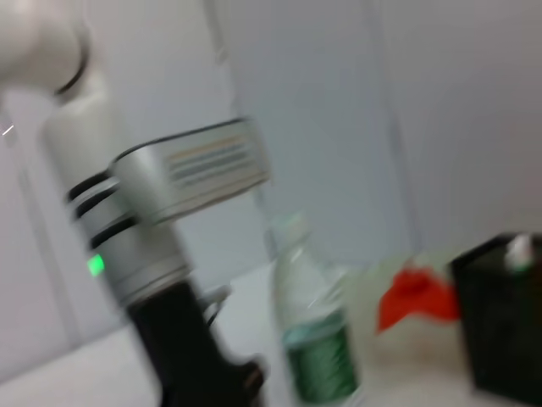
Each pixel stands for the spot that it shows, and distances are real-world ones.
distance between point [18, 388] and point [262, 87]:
64 centimeters.
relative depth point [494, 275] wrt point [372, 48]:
-32 centimeters.
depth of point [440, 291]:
54 centimeters.
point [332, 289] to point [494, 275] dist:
13 centimeters.
